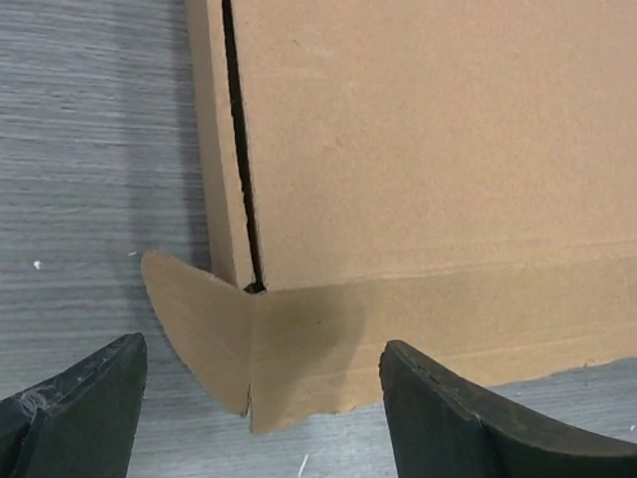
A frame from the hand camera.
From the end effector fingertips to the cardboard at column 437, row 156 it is 8.8 cm.
